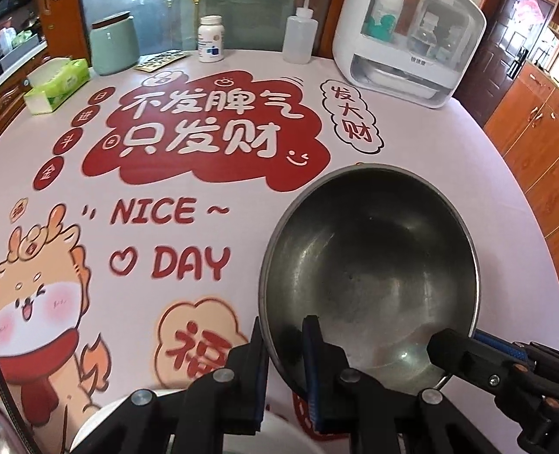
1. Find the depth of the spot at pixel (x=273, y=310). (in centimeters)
That's 10.9 cm.
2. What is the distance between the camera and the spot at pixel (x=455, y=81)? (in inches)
About 15.7 in from the camera.
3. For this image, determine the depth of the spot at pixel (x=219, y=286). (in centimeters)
It's about 21.6 cm away.
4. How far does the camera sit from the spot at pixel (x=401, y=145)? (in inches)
Close to 14.5 in.
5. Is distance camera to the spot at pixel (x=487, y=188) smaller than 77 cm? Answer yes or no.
Yes.
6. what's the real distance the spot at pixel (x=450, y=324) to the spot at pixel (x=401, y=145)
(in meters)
It's about 0.327 m.
